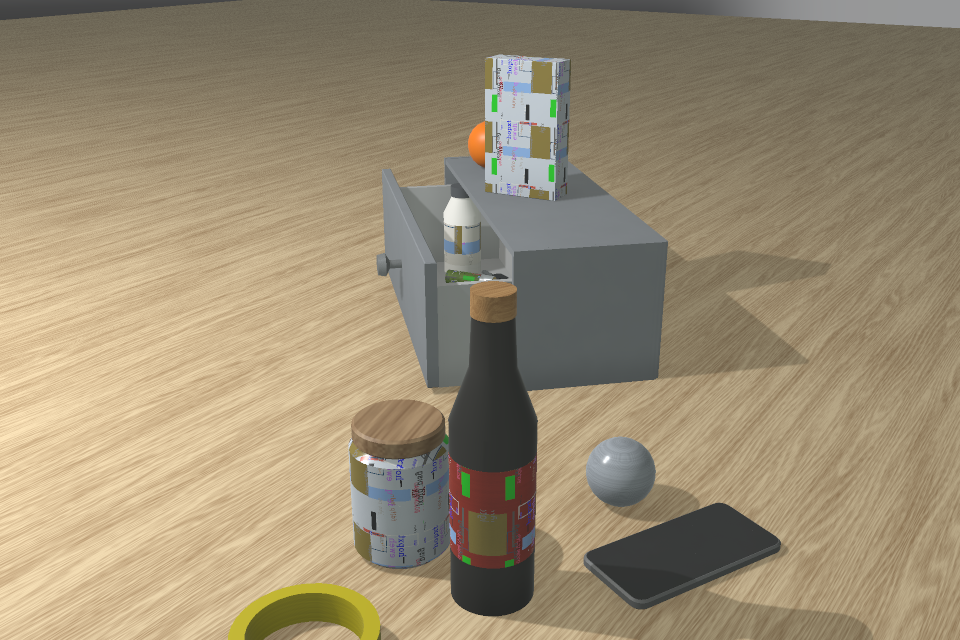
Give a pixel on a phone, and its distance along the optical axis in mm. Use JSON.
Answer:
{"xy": [680, 554], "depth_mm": 737}

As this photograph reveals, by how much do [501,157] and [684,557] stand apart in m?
0.557

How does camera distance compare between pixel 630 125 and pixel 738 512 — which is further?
pixel 630 125

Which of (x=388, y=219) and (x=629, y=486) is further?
(x=388, y=219)

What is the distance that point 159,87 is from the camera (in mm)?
2857

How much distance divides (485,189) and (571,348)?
10.08 inches

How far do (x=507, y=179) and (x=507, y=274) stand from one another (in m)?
0.201

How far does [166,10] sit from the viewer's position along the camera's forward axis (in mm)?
5306

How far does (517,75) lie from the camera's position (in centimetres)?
109.2

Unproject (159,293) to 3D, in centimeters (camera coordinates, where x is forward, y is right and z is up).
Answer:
(127.8, -41.5, 3.4)

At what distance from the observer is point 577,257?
96.7 centimetres

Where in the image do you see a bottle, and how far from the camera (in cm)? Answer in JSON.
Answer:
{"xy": [492, 464], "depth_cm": 63.9}

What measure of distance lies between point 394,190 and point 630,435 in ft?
1.503

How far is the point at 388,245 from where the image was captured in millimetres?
1296

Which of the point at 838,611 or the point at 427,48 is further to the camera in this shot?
the point at 427,48

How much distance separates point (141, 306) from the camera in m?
1.235

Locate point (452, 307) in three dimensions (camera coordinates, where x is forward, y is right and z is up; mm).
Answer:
(974, -27, 12)

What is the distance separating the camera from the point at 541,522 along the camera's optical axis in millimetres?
791

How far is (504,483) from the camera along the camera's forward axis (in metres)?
0.645
